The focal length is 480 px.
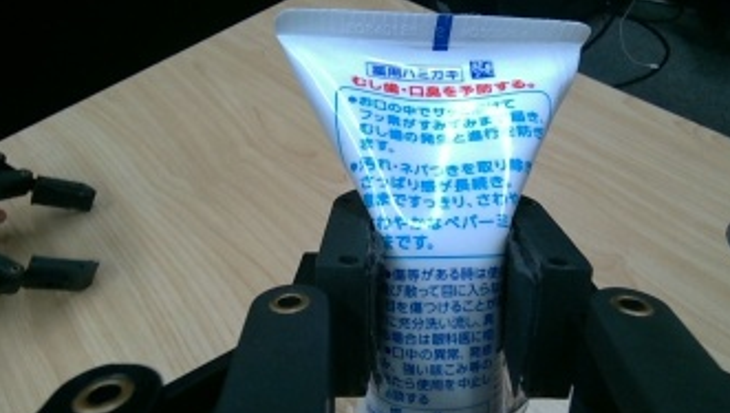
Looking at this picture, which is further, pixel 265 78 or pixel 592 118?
pixel 265 78

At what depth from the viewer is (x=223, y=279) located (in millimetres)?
339

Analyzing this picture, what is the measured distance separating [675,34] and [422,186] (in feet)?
5.925

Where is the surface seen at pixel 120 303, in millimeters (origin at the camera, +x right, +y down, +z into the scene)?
(-168, 67, 339)

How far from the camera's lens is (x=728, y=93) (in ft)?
4.215

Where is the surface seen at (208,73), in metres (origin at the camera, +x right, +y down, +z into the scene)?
(-0.163, -0.139, 0.513)

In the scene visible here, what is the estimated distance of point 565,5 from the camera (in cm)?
150.8

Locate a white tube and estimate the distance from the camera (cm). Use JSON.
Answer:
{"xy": [435, 179], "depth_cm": 8.7}

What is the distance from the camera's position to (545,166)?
1.202ft

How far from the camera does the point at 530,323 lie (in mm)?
76

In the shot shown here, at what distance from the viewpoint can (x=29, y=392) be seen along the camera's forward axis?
11.99 inches

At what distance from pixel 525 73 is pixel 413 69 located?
2.1cm

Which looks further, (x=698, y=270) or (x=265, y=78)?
(x=265, y=78)

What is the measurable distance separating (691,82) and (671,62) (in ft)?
0.342

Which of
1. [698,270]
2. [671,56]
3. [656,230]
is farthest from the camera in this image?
[671,56]

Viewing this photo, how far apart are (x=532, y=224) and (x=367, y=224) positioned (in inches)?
1.20

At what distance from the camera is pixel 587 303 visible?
72 mm

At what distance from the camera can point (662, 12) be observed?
1.573 metres
